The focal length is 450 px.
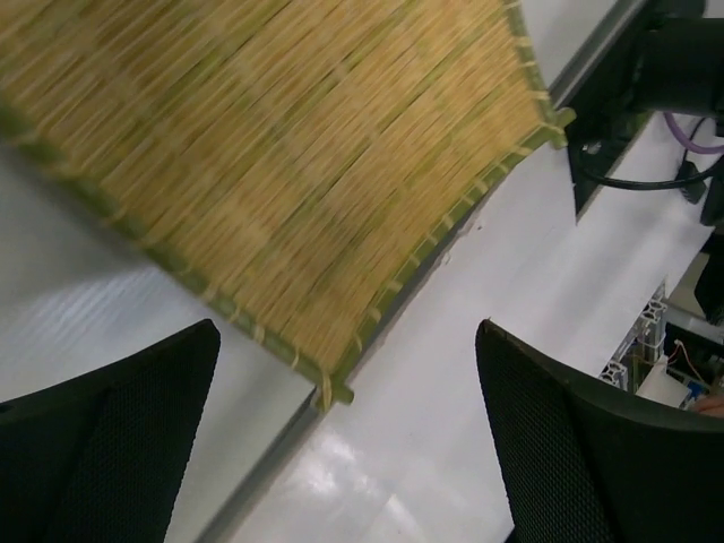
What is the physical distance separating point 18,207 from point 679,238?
0.770 m

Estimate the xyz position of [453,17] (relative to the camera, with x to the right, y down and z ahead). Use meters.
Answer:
(0.043, -0.122, 0.208)

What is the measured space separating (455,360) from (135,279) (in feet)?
0.807

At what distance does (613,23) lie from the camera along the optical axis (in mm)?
301

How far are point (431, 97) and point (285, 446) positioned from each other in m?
0.207

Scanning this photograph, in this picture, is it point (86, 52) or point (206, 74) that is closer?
point (86, 52)

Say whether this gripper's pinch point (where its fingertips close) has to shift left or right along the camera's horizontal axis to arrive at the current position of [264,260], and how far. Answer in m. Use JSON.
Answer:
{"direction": "left", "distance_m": 0.037}

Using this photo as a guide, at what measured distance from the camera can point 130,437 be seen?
0.308 feet

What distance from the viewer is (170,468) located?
112 millimetres

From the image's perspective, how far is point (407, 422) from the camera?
334 mm

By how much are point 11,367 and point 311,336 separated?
4.72 inches

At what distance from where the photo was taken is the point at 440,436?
385 mm

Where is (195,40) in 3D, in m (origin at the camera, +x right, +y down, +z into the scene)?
(-0.054, -0.076, 0.143)

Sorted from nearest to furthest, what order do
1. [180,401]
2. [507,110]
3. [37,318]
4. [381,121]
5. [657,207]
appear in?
[180,401] → [37,318] → [381,121] → [507,110] → [657,207]

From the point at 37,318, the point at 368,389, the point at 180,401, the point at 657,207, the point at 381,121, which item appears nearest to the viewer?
the point at 180,401

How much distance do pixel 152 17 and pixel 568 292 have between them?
420mm

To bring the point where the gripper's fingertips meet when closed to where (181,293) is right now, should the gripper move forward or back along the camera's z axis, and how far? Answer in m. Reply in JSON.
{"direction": "forward", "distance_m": 0.028}

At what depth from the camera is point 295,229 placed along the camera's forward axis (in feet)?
0.650

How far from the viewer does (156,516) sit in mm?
105

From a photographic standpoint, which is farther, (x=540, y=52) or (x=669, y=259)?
(x=669, y=259)

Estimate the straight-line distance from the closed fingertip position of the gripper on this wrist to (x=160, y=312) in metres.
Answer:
0.078

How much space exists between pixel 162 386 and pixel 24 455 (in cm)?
4.4

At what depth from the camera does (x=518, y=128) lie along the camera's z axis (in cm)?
26.2

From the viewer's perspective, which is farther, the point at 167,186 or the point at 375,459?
the point at 375,459

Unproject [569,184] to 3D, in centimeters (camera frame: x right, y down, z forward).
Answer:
(16.3, -7.1, 34.7)

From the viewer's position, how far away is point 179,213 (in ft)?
0.531

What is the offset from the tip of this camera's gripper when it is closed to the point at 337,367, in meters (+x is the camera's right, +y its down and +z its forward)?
(-0.007, 0.031, 0.085)
